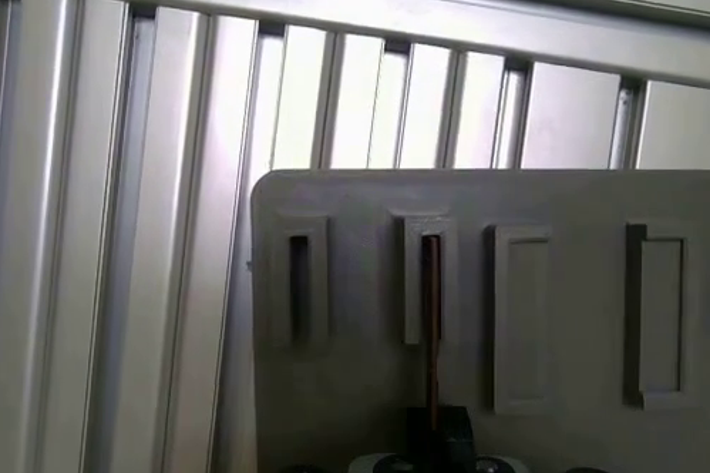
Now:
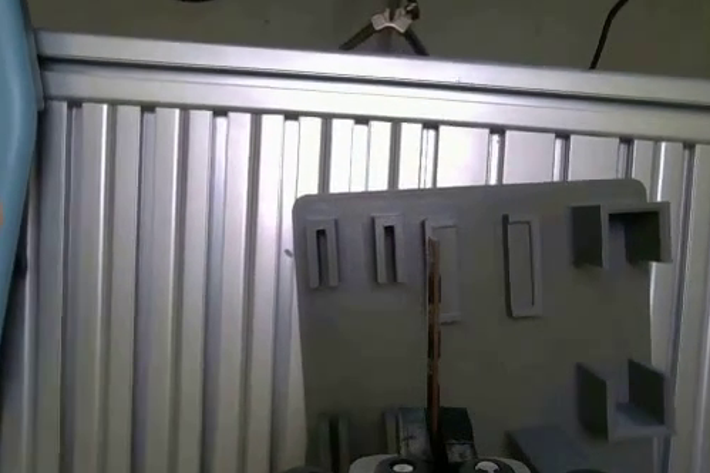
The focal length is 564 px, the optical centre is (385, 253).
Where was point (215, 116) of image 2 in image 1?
[135, 11]
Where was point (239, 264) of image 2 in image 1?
[160, 276]
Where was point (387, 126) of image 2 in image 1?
[438, 53]
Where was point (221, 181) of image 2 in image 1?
[139, 127]
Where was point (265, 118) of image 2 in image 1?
[224, 21]
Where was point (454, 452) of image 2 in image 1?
on the gripper
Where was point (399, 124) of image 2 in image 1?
[458, 53]
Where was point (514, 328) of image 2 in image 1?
[627, 419]
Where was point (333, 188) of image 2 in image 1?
[336, 155]
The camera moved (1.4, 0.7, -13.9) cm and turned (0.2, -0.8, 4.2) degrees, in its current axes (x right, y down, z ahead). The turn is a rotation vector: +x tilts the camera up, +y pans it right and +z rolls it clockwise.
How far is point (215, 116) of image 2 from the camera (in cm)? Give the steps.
Match in image 1: (135, 11)
Lens distortion: small
Without the rotation = (135, 11) rotated by (-0.2, 0.8, -4.2) degrees = (128, 33)
Disparity in x = 128 - 215 = -87 px
Pixels from centre = 128 - 385 = -257 px
Depth = (focal length * move right - pixels from centre * move ahead) / disparity = (564 * 1.4 - (-257) * (-13.9)) / (-87) = (789.6 - 3572.3) / (-87) = -2782.7 / (-87) = 32.0 cm
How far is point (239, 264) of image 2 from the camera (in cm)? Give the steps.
Match in image 1: (160, 276)
Lens distortion: small
Without the rotation = (160, 276) rotated by (-0.2, 0.8, -4.2) degrees = (171, 294)
Disparity in x = 171 - 239 = -68 px
Pixels from centre = 171 - 385 = -214 px
Depth = (focal length * move right - pixels from centre * move ahead) / disparity = (564 * 1.4 - (-214) * (-13.9)) / (-68) = (789.6 - 2974.6) / (-68) = -2185 / (-68) = 32.1 cm
